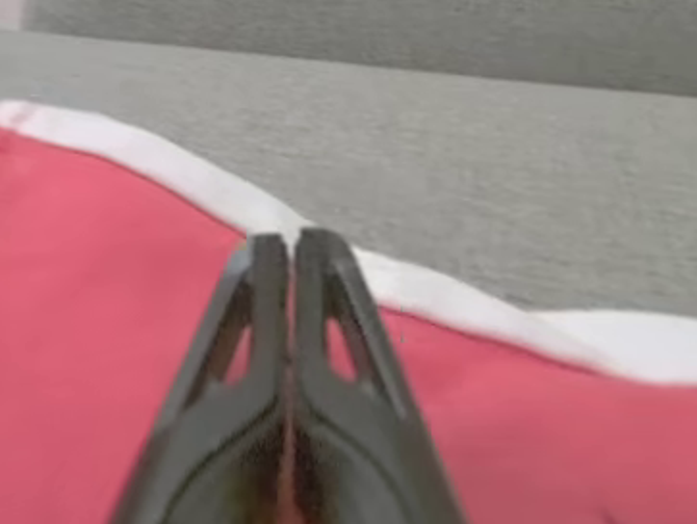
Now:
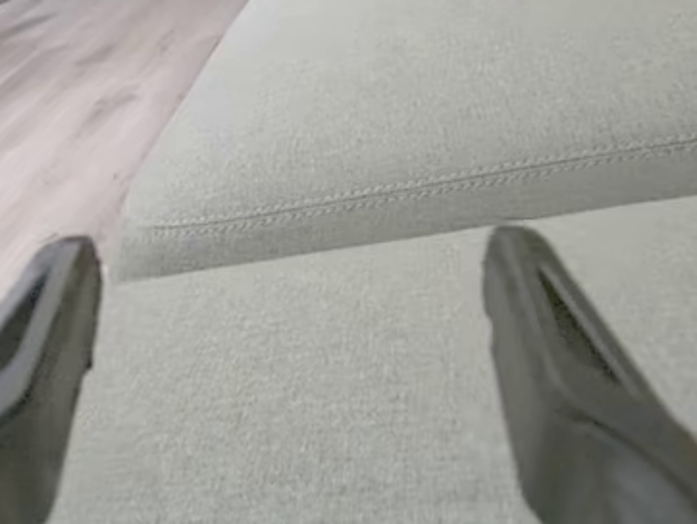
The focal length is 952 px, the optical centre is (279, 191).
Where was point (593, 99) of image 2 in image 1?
out of view
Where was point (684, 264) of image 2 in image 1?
out of view
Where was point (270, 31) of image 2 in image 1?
out of view
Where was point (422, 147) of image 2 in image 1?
out of view
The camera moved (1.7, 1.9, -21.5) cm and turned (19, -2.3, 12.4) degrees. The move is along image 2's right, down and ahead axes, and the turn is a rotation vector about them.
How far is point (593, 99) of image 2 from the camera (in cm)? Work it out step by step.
Match in image 1: out of view, so can't triangulate
Depth by eye ≈ 58.2 cm
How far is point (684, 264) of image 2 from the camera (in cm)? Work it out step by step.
Match in image 1: out of view, so can't triangulate
Depth by eye ≈ 34.8 cm
